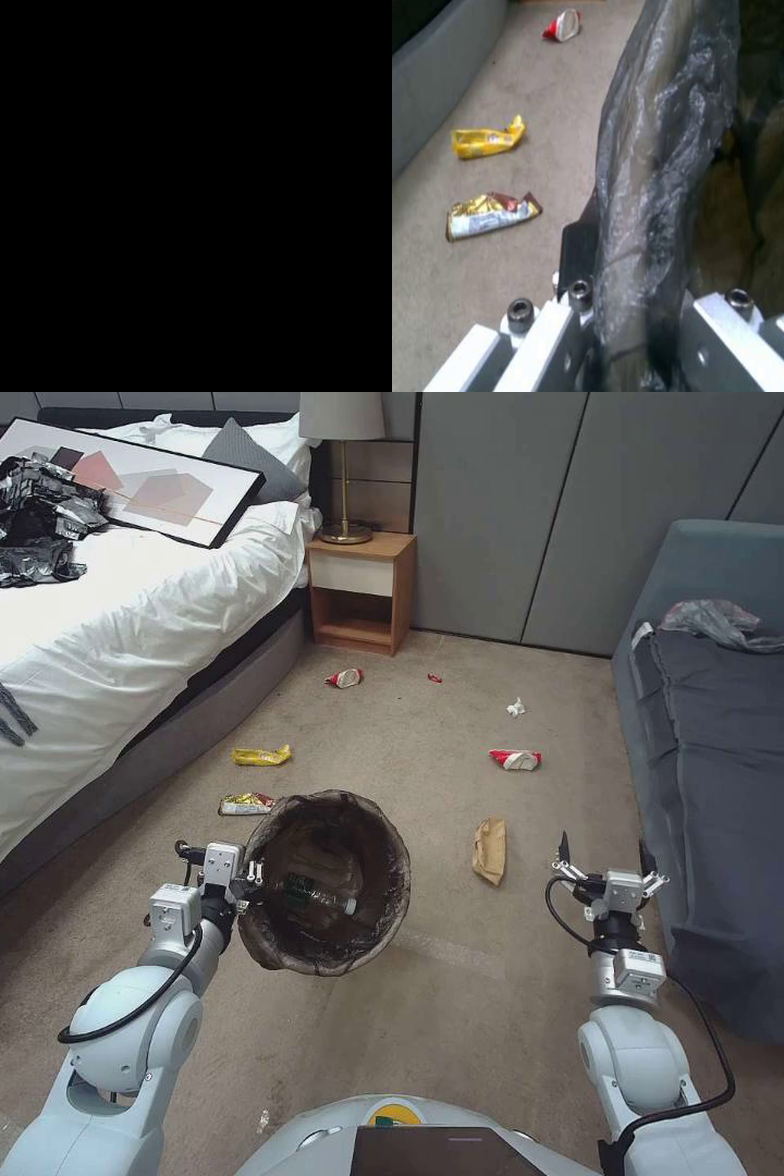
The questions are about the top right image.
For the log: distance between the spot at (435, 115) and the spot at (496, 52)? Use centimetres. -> 36.6
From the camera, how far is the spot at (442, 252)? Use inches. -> 23.7
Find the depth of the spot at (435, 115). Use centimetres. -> 87.7
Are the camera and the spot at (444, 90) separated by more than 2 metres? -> No.
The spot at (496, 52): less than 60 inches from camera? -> Yes.
